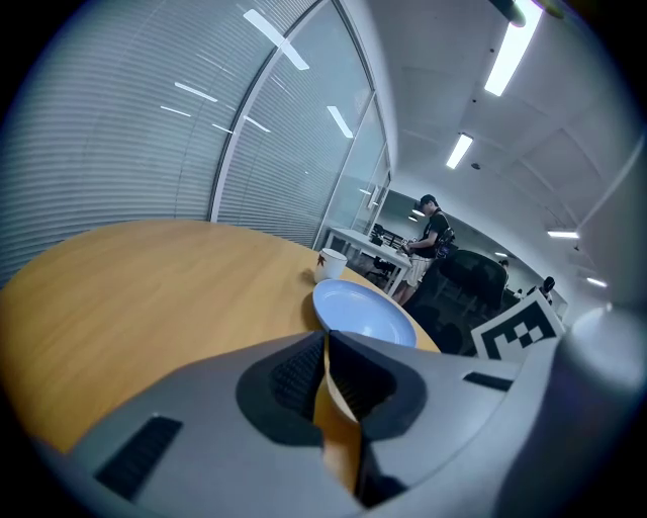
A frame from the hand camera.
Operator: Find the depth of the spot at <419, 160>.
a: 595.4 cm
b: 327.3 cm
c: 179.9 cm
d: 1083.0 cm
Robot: b
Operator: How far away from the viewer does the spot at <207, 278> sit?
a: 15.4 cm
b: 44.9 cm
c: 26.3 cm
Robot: c
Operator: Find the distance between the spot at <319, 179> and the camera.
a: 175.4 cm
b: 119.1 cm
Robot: b
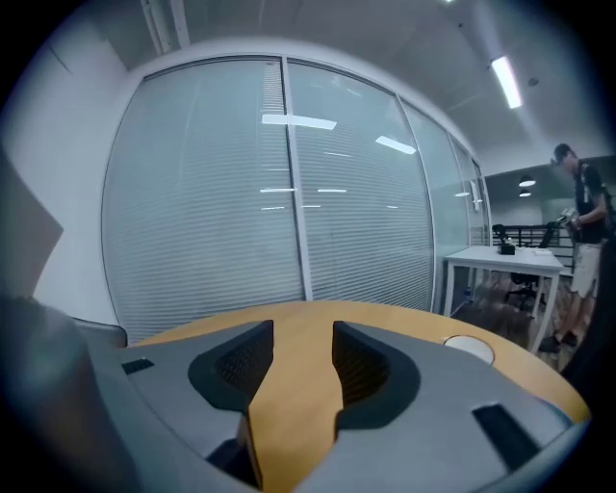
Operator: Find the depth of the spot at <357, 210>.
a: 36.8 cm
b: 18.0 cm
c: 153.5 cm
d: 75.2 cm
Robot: d
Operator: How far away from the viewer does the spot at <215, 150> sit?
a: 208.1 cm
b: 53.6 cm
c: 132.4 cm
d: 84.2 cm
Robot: b
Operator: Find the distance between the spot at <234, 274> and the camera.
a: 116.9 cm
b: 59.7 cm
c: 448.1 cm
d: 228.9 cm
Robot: b
